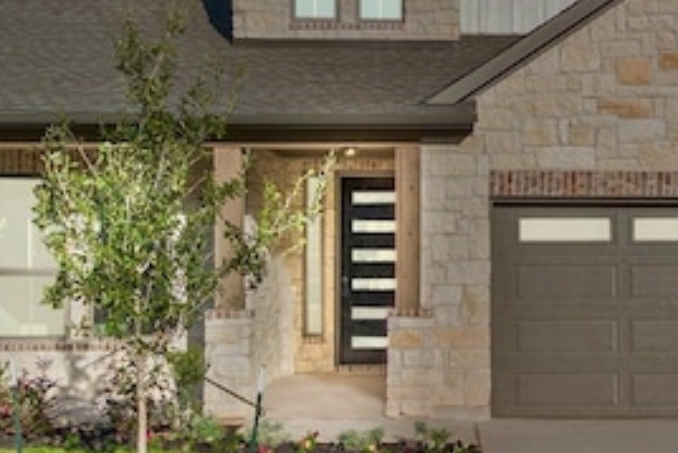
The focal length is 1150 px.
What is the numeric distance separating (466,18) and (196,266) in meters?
9.40

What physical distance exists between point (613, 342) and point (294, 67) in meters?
5.15

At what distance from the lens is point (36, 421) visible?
1199 cm

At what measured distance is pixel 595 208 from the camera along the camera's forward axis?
13061 millimetres

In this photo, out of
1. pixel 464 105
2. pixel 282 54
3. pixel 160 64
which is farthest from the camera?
pixel 282 54

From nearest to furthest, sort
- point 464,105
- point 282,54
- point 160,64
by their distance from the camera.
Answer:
point 160,64 → point 464,105 → point 282,54

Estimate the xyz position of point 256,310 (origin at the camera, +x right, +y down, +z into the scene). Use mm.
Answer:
(-944, 967, 13455)

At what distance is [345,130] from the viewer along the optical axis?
42.2 feet

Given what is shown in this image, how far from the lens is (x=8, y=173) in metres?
14.3

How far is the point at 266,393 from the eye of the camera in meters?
14.3

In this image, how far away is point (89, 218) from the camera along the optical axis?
26.9 ft

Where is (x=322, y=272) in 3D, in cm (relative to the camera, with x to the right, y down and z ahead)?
(-22, 63, 1606)

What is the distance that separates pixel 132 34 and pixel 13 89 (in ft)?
19.4

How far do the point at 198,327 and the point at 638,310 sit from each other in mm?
5154

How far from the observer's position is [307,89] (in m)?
13.4

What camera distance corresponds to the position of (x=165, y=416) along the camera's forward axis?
12.1 m

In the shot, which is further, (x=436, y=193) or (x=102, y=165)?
(x=436, y=193)

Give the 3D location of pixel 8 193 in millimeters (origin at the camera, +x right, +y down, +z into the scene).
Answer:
(-4008, -407, 14346)

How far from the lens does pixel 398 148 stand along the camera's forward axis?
43.5ft

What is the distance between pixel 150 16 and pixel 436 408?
6800 millimetres

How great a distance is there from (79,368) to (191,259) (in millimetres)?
6348

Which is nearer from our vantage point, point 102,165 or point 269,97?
point 102,165

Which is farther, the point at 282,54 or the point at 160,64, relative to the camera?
the point at 282,54
